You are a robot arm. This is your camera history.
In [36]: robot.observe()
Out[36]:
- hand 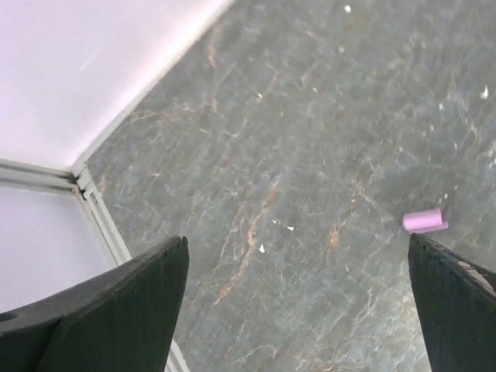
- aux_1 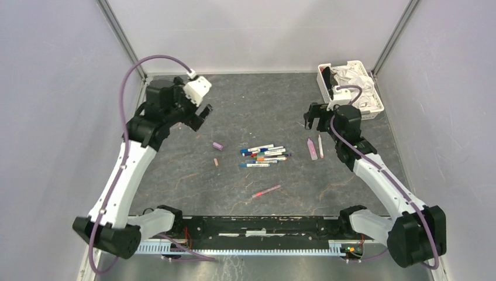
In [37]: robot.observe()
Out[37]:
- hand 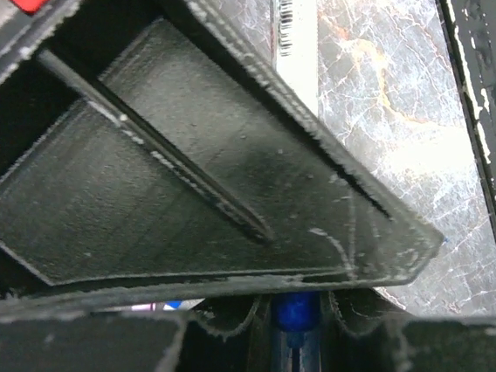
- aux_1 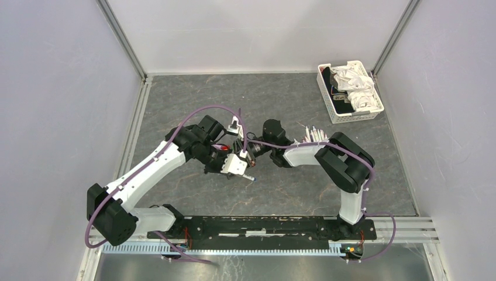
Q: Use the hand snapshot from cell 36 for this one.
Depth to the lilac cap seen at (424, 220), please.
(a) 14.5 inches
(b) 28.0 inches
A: (a)
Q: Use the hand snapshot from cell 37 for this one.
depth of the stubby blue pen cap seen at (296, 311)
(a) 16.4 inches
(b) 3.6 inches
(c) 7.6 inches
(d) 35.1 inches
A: (b)
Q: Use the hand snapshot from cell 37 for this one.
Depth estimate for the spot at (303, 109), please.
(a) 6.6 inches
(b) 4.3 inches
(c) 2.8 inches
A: (c)
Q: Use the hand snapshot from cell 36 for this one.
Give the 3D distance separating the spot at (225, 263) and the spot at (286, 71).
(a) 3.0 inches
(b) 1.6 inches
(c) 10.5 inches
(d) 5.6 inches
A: (c)
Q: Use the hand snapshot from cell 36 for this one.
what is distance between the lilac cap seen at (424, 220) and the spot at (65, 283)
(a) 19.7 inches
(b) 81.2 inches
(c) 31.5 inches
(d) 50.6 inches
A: (a)
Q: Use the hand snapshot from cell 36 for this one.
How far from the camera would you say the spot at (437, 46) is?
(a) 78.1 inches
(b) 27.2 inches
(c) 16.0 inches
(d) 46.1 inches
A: (c)
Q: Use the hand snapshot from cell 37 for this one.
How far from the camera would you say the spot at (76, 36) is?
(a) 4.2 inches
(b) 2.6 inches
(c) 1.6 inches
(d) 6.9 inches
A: (b)
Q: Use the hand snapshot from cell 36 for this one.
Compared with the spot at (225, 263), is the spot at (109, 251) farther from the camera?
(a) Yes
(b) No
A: (a)
